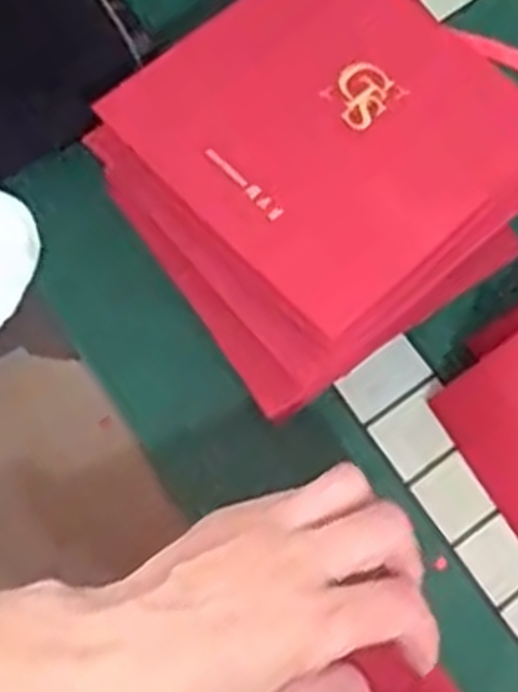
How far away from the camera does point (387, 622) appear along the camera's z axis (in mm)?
360

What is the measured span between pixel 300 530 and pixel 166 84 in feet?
0.616

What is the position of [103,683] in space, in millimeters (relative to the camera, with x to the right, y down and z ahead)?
(-48, 105, 344)

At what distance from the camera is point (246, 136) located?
423 millimetres

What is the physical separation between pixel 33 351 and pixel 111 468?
0.067 m

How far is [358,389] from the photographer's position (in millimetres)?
460

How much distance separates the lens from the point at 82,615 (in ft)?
1.170

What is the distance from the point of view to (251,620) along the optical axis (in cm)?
34.4

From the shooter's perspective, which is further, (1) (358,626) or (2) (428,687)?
(2) (428,687)

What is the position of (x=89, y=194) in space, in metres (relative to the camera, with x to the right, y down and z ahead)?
(-0.077, -0.070, 0.472)

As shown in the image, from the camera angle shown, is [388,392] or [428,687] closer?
[428,687]

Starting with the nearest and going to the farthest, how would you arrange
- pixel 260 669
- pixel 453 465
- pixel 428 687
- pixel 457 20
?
1. pixel 260 669
2. pixel 428 687
3. pixel 453 465
4. pixel 457 20

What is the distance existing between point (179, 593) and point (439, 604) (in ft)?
0.422

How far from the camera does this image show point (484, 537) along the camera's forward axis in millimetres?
442

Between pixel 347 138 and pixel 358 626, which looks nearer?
pixel 358 626

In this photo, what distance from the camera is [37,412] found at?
46.9 centimetres

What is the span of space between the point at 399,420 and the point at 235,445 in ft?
0.239

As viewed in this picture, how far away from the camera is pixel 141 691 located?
34.2 centimetres

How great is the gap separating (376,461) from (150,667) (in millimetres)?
149

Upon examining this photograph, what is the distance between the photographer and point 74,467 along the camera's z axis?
1.493 ft

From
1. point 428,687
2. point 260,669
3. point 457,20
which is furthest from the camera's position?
point 457,20

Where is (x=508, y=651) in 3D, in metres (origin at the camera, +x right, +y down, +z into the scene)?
(0.102, 0.123, 0.429)

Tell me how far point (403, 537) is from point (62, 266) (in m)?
0.203
